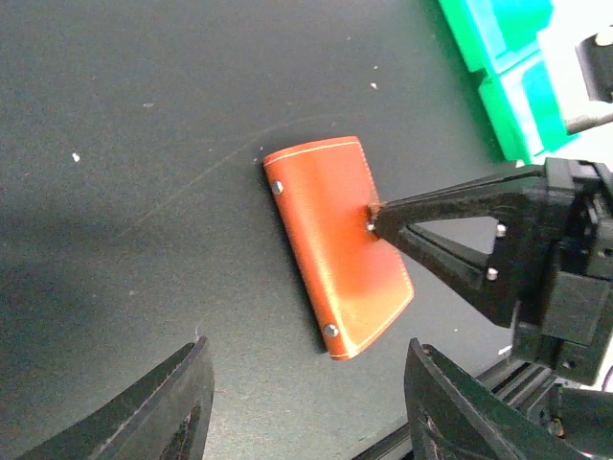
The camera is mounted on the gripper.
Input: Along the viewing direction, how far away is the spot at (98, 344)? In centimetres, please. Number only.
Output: 12
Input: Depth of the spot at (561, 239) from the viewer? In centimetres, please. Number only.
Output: 14
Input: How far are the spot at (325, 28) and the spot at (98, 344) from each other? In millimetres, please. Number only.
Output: 222
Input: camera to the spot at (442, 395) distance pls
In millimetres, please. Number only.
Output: 70
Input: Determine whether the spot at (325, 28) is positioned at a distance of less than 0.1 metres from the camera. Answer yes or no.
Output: no
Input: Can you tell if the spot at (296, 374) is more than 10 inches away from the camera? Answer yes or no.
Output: no
